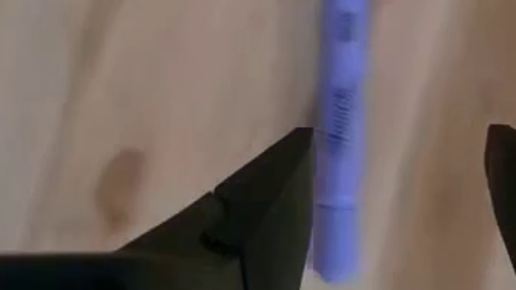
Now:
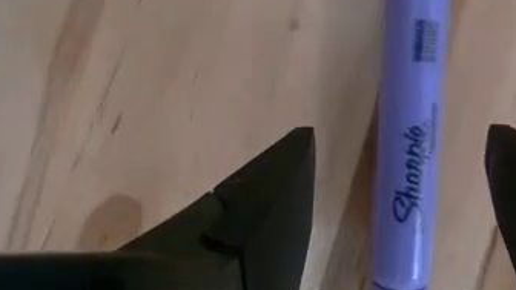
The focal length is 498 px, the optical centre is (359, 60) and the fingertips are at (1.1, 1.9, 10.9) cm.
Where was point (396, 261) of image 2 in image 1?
[333, 185]
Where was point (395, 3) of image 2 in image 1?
[327, 5]
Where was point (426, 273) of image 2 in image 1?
[357, 195]
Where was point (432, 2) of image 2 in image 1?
[353, 4]
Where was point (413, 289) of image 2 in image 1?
[347, 207]
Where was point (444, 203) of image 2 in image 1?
[370, 146]
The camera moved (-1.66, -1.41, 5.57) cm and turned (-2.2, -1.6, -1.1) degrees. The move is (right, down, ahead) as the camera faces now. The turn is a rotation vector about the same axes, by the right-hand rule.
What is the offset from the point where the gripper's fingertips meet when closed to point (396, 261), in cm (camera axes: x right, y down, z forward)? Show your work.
In image 1: (333, 185)
Lens distortion: small
Without the rotation = (333, 185) rotated by (2.2, 1.6, 1.1) degrees = (345, 164)
Parallax in y = 164 - 261 = -97 px
Pixels from centre = 164 - 60 = 104 px
Depth = (focal length * move down - pixels from centre * move ahead) / parallax = (498 * (-1.41) - 104 * 5.57) / (-97) = (-702.18 - 579.28) / (-97) = -1281.46 / (-97) = 13.2 cm
Right of the camera = (x - centre x) * depth / focal length = (396 - 359) * 13.2 / 498 = 1.0 cm
Down from the camera = (y - centre y) * depth / focal length = (261 - 60) * 13.2 / 498 = 5.3 cm
Offset = (right, down, depth) - fingertips = (1.0, 5.3, 13.2) - (1.1, 1.9, 10.9) = (-0.1, 3.4, 2.3) cm
Would closing now pinch that exact spot? no
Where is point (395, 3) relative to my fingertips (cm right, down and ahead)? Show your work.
In image 1: (327, 5)
Lens distortion: small
Without the rotation = (327, 5) rotated by (2.2, 1.6, 1.1) degrees = (342, -15)
Parallax in x = 342 - 395 = -53 px
Pixels from centre = 342 - 359 = -17 px
Depth = (focal length * move right - pixels from centre * move ahead) / parallax = (498 * (-1.66) - (-17) * 5.57) / (-53) = (-826.68 - (-94.69)) / (-53) = -731.99 / (-53) = 13.8 cm
Right of the camera = (x - centre x) * depth / focal length = (395 - 359) * 13.8 / 498 = 1.0 cm
Down from the camera = (y - centre y) * depth / focal length = (3 - 60) * 13.8 / 498 = -1.6 cm
Offset = (right, down, depth) - fingertips = (1.0, -1.6, 13.8) - (1.1, 1.9, 10.9) = (-0.1, -3.5, 2.9) cm
Would closing now pinch that exact spot? no
